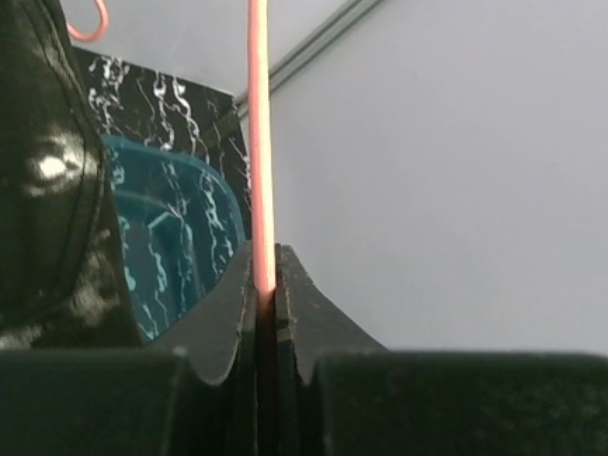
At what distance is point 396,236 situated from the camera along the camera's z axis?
29.67 inches

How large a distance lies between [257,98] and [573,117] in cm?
59.5

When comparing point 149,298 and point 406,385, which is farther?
point 149,298

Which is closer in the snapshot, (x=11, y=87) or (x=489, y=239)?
(x=11, y=87)

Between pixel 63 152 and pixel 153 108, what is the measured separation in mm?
671

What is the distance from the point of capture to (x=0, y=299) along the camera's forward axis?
16.8cm

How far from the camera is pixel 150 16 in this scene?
74.6 cm

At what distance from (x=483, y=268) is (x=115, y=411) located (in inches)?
26.61

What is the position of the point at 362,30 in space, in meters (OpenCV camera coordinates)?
(0.090, -0.301, 0.817)

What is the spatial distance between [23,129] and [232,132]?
753 millimetres

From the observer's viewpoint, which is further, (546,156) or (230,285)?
(546,156)

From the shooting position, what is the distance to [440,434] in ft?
0.11

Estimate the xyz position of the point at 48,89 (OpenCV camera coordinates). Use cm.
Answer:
(-9.5, -5.2, 19.6)

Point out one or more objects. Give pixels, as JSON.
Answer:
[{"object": "thin pink wire hanger", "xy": [260, 101]}]

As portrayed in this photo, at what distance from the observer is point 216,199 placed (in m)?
0.83

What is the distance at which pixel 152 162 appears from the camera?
0.70 m

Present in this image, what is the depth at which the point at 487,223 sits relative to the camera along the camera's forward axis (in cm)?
66.9

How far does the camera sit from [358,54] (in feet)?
2.69
